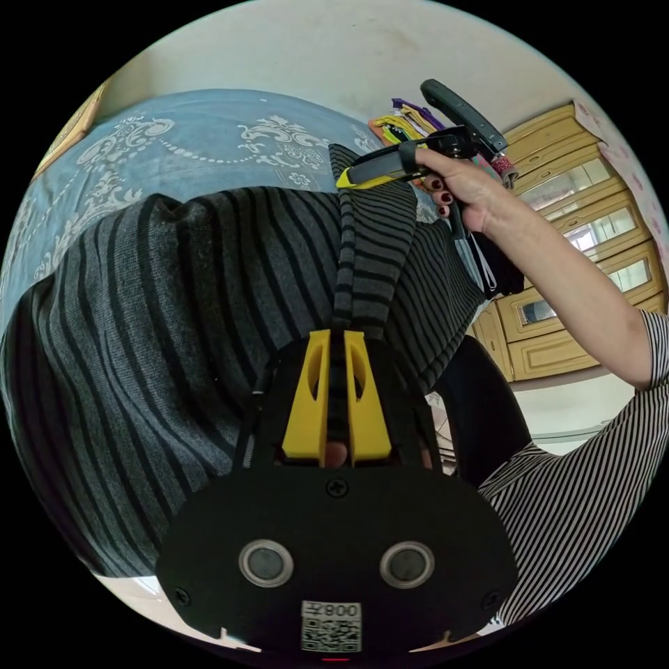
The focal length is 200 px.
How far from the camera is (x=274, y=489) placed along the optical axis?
0.046 metres

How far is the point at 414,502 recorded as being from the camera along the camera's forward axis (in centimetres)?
4.2

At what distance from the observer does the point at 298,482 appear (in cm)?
4.8

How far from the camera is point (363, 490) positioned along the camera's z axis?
46mm
